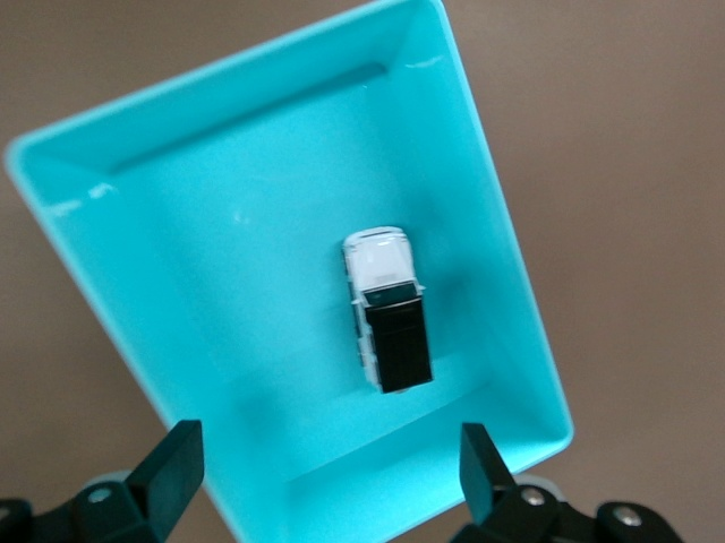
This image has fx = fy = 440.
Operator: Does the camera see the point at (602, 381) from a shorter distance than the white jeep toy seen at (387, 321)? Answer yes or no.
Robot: No
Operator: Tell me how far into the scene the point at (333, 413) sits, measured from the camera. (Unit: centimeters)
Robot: ~38.9 centimeters
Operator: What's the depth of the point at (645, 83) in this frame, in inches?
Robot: ~15.2 inches
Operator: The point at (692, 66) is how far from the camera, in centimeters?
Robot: ~39.2 centimeters
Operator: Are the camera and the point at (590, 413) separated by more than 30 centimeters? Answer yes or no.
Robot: Yes
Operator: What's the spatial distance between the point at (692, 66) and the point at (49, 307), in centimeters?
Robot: ~57.5 centimeters
